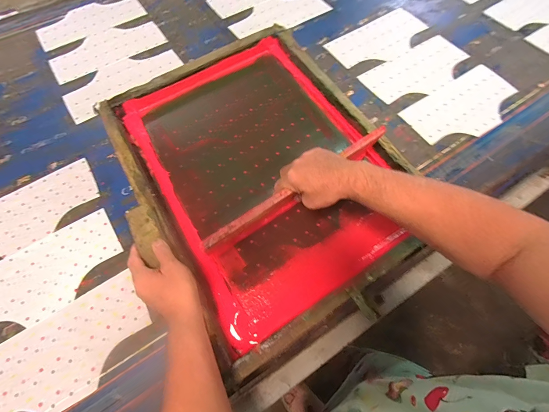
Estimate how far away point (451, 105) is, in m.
0.666
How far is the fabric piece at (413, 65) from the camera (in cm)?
72.2
